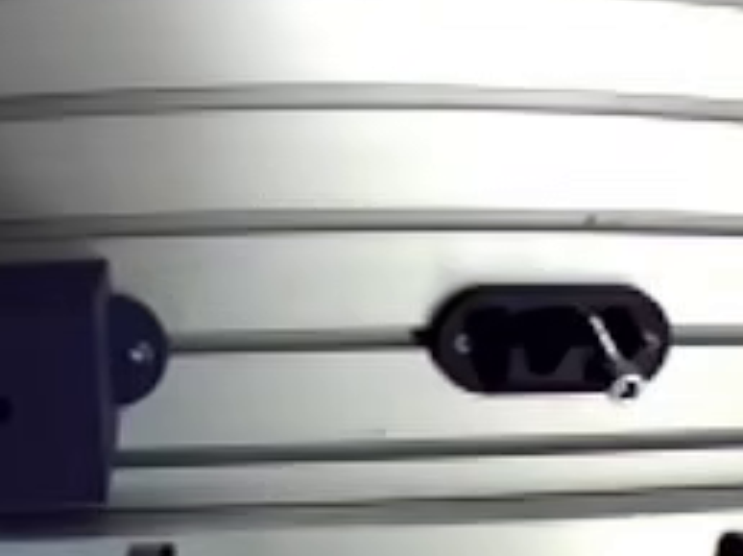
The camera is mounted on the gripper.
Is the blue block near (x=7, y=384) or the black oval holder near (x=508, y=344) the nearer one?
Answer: blue block
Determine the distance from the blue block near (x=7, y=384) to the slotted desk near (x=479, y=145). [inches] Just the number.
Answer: 8.1
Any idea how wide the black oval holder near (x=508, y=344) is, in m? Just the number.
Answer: 0.045
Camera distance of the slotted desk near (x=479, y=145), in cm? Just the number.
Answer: 42.5
